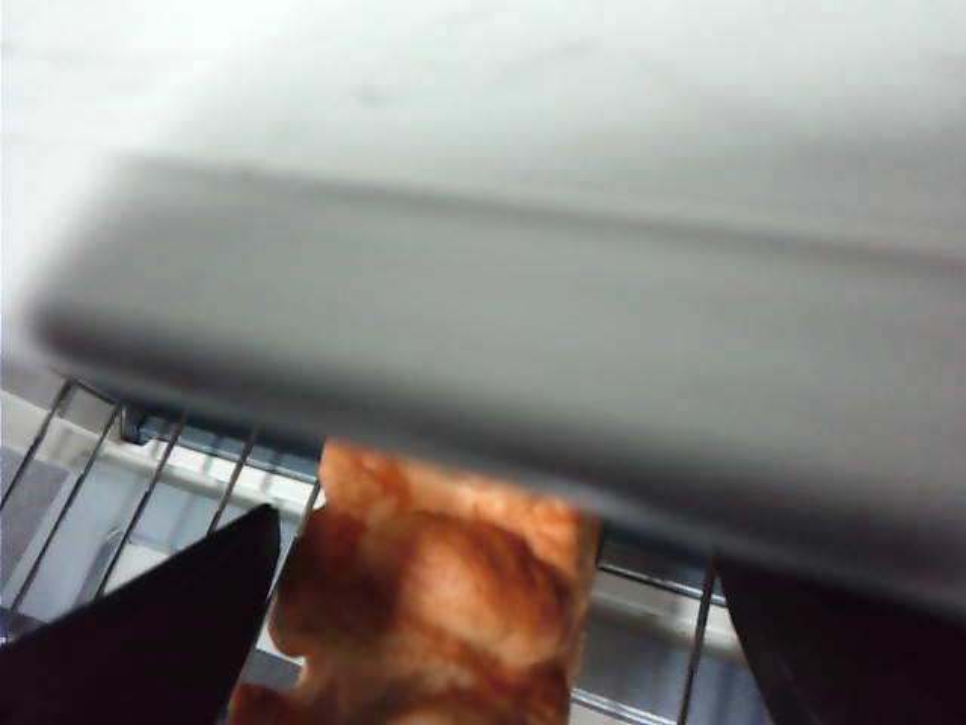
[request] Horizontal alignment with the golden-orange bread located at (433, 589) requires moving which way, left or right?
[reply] Going by the photo, left.
